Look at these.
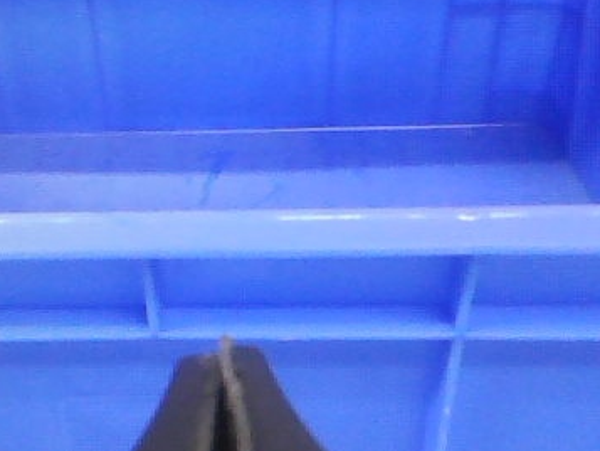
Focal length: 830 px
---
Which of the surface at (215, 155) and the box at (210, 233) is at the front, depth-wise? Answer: Closer: the box at (210, 233)
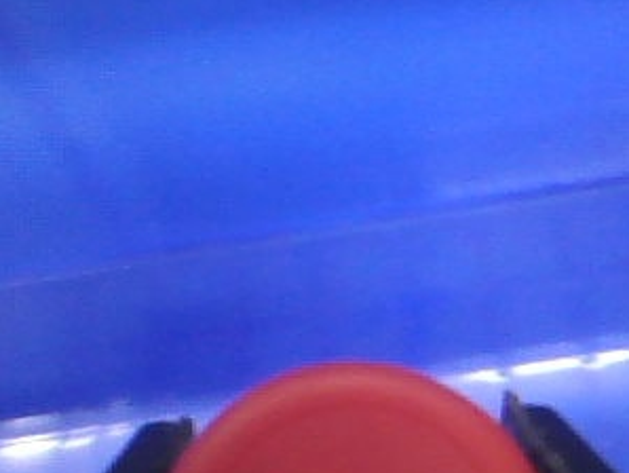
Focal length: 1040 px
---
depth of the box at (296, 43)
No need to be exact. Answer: I'd say 21 centimeters.
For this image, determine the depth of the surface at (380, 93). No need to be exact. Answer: I'd estimate 23 centimeters.
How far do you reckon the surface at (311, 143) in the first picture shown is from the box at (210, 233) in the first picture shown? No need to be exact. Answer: They're about 34 centimeters apart.
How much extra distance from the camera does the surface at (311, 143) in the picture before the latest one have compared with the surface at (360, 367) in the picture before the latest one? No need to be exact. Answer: It's 30 centimeters farther away.
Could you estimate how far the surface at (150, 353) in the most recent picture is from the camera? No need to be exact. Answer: It's roughly 28 centimeters from the lens.
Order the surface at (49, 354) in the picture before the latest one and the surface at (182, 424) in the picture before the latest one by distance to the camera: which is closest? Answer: The surface at (182, 424) in the picture before the latest one.
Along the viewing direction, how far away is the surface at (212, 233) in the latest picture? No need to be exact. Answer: 27 centimeters or so.
